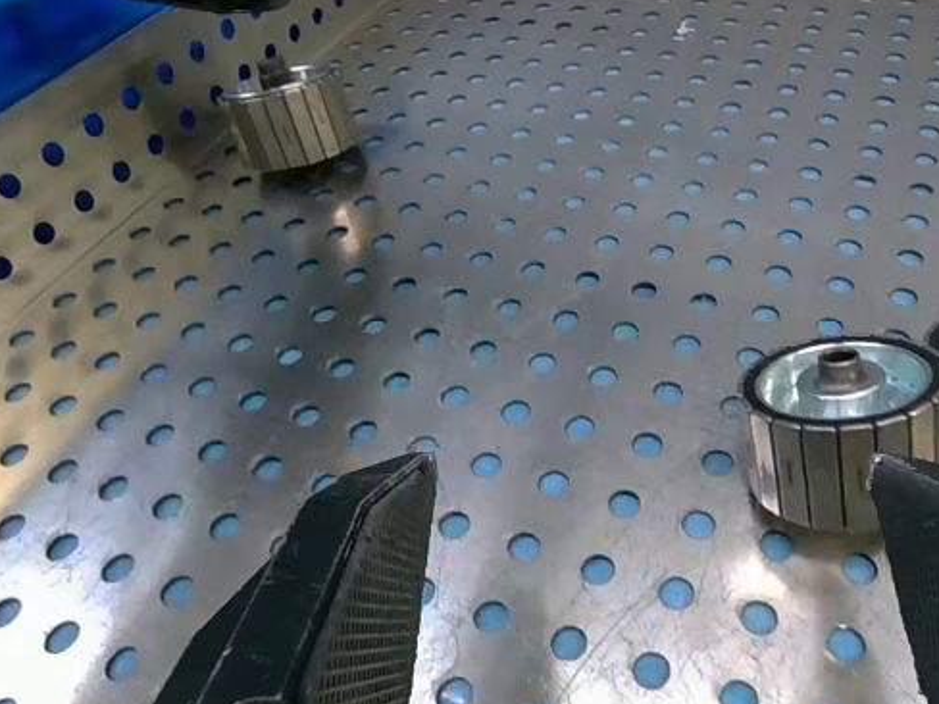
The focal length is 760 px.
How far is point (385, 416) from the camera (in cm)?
17.5
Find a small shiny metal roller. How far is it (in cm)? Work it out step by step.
Pixel: (293, 124)
Opposite edges: (234, 128), (345, 96)
Apparent size = sqrt((345 - 234)^2 + (128 - 96)^2) = 116 px
True size ≈ 3.6 cm
Depth = focal length * true size / apparent size = 760 * 3.6 / 116 = 23.6 cm
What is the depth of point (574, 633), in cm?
13.7
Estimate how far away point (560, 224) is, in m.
0.213
